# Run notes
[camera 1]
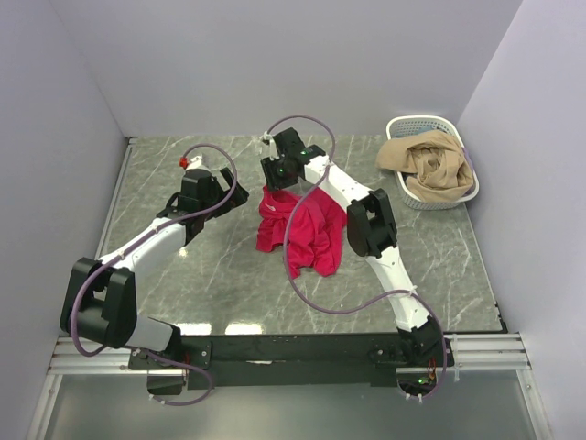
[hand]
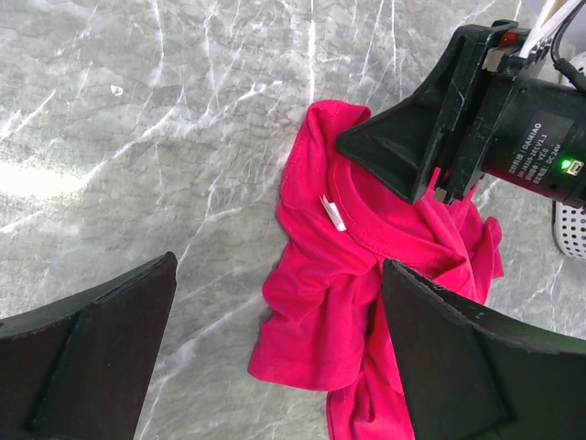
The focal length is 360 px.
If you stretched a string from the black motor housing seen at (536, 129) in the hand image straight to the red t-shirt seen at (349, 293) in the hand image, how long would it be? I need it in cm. Approximately 16.5 centimetres.
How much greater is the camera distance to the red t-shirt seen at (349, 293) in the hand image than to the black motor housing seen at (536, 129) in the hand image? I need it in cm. Approximately 10.3 centimetres.
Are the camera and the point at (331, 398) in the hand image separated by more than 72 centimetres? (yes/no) No.
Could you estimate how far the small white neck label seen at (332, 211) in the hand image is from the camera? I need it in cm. Approximately 27.3 centimetres.
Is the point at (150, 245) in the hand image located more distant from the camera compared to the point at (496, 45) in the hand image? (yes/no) Yes.
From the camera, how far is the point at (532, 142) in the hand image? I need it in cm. Approximately 18.1 centimetres.
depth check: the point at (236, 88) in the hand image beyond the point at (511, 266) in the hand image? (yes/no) No.
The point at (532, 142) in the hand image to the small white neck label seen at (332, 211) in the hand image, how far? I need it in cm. Approximately 13.4 centimetres.
